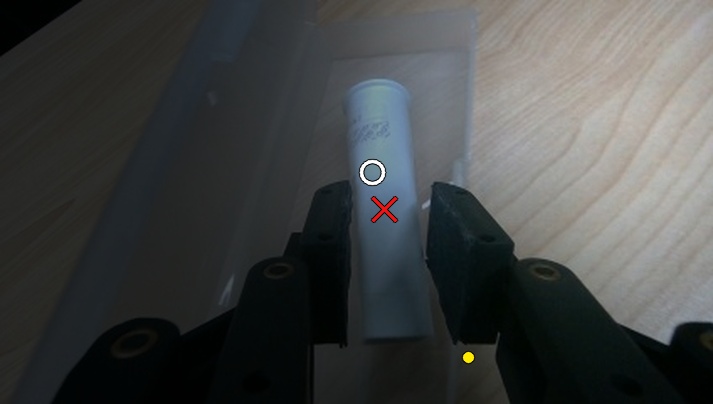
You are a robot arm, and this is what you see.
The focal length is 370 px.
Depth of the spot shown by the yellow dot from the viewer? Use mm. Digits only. 111
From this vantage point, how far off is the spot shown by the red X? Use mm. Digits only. 97
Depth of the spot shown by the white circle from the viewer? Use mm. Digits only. 102
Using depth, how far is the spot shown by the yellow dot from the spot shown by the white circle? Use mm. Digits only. 64
